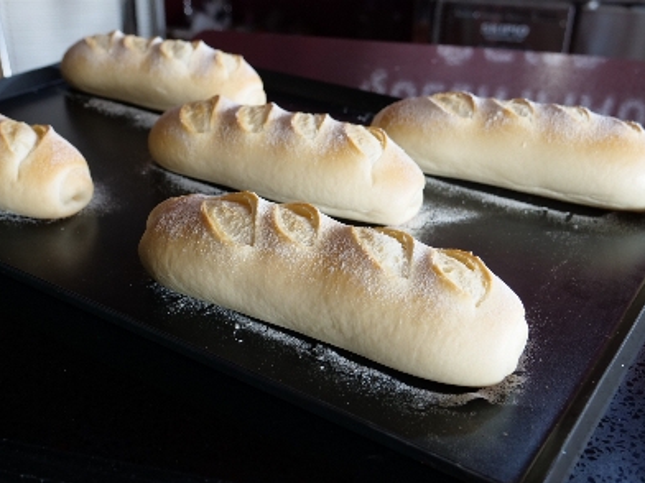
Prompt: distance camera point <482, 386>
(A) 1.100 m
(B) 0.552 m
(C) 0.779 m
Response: B

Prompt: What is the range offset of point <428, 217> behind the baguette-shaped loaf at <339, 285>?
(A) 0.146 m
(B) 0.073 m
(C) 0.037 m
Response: A

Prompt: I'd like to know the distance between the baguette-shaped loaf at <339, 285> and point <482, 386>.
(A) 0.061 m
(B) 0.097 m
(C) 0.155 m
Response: B

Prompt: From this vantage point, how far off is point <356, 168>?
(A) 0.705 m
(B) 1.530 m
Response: A

